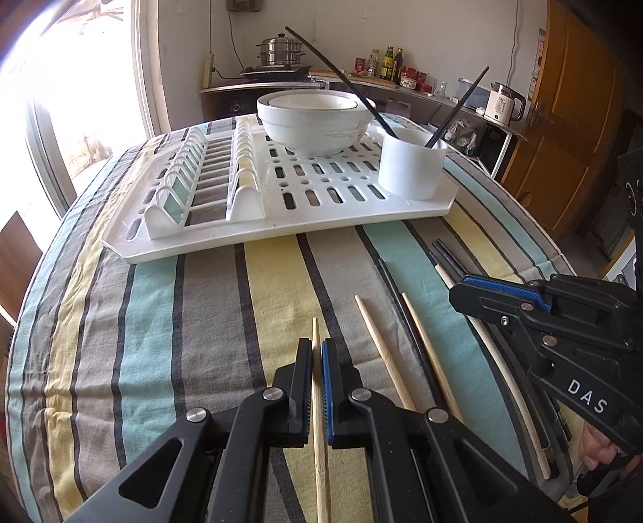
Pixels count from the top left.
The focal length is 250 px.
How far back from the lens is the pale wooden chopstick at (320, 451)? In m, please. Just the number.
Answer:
0.104
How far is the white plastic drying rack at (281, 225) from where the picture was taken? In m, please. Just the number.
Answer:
0.190
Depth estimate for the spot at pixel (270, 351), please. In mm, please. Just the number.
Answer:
144
